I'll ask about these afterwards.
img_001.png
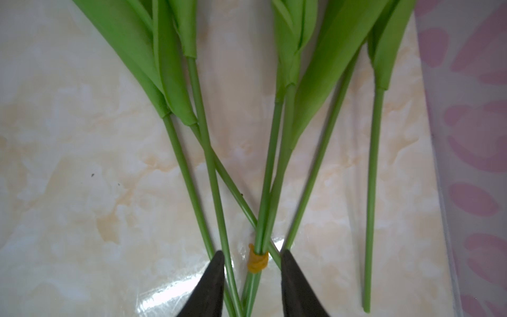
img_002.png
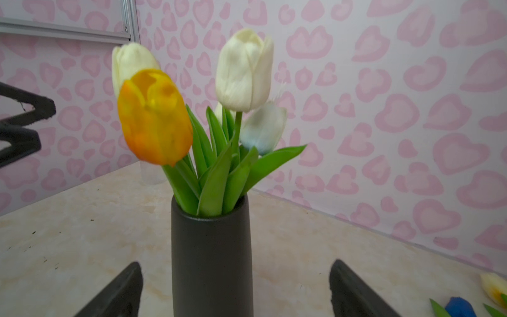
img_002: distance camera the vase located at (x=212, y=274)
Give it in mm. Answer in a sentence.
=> I'd say 177 millimetres.
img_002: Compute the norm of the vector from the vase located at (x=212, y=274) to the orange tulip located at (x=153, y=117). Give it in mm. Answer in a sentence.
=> The distance is about 141 millimetres.
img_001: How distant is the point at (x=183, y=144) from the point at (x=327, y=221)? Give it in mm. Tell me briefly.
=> Roughly 117 millimetres in a straight line.
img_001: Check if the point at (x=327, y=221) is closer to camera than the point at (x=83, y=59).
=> No.
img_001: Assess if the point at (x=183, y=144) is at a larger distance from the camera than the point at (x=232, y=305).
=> No.
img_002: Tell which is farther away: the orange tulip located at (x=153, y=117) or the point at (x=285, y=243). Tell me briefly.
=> the point at (x=285, y=243)
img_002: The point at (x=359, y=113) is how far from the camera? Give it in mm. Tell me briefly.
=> 478 millimetres or so.
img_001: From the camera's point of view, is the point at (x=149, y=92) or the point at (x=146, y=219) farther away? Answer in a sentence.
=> The point at (x=146, y=219) is the farther one.
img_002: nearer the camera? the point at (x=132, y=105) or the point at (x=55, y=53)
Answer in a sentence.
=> It looks like the point at (x=132, y=105) is nearer.
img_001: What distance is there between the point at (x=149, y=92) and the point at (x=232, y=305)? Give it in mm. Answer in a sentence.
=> I get 152 millimetres.
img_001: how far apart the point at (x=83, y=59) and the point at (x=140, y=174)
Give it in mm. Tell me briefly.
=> Looks like 71 millimetres.
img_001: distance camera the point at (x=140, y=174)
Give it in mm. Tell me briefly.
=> About 117 millimetres from the camera.
